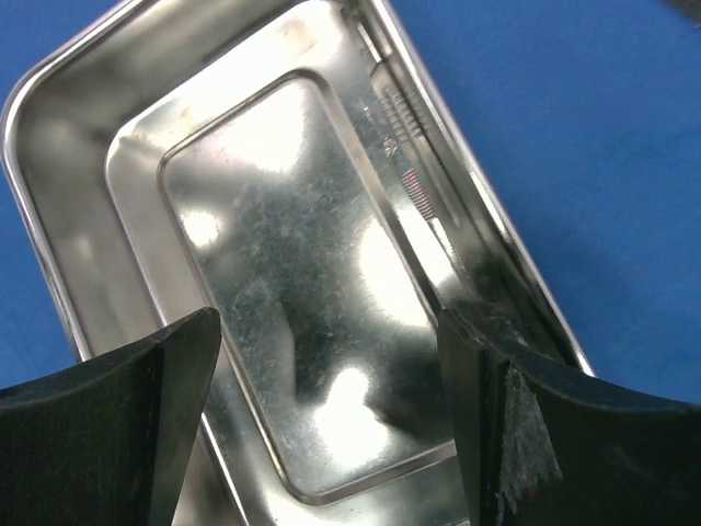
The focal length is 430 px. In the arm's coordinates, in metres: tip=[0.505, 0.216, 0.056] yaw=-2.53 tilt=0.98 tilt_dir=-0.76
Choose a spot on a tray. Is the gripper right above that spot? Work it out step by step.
Tray: at (261, 161)
Going straight down, the gripper lands at: (351, 312)
Offset right in the picture: about -0.041 m
Offset up in the picture: about 0.067 m
Picture right, in the arm's axes = (cos(yaw), sin(yaw)) = (cos(-2.53), sin(-2.53)) = (-0.819, -0.574)
Picture up, in the arm's axes = (-sin(yaw), cos(yaw)) = (0.574, -0.819)
Move = offset right * picture right + offset up * picture up = -0.041 * (-0.819, -0.574) + 0.067 * (0.574, -0.819) = (0.072, -0.031) m
Goal = tip + move = (0.505, 0.216) + (0.072, -0.031) = (0.577, 0.185) m
Distance to move = sqrt(0.072^2 + (-0.031)^2) = 0.078 m
Lined up (within 0.02 m)? 0.078 >= 0.02, so no
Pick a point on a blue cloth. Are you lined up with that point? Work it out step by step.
Blue cloth: at (573, 98)
Going straight down, the gripper lands at: (351, 312)
Offset right in the picture: about 0.086 m
Offset up in the picture: about 0.079 m
Picture right, in the arm's axes = (cos(yaw), sin(yaw)) = (cos(-2.53), sin(-2.53)) = (-0.819, -0.574)
Picture up, in the arm's axes = (-sin(yaw), cos(yaw)) = (0.574, -0.819)
Move = offset right * picture right + offset up * picture up = 0.086 * (-0.819, -0.574) + 0.079 * (0.574, -0.819) = (-0.025, -0.114) m
Goal = tip + move = (0.505, 0.216) + (-0.025, -0.114) = (0.480, 0.102) m
Distance to move = sqrt((-0.025)^2 + (-0.114)^2) = 0.117 m
Lined up (within 0.02 m)? 0.117 >= 0.02, so no
